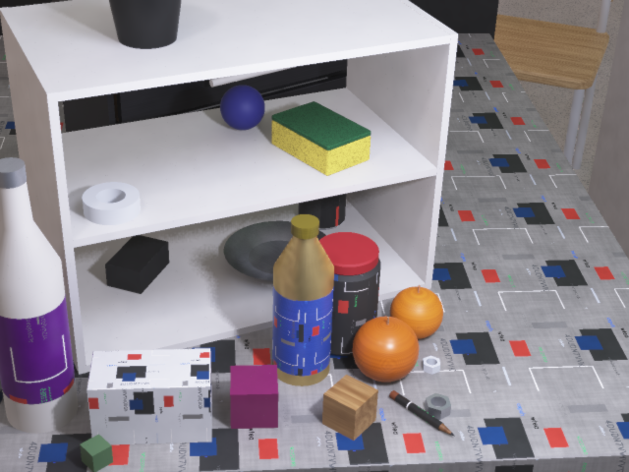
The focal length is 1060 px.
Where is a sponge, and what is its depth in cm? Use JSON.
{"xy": [320, 138], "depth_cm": 124.2}
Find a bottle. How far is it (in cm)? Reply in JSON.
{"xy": [303, 306], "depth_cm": 113.7}
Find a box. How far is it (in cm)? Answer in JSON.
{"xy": [137, 264], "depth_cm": 131.9}
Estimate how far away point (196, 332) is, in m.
1.26
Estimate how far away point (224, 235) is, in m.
1.45
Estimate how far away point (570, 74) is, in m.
2.87
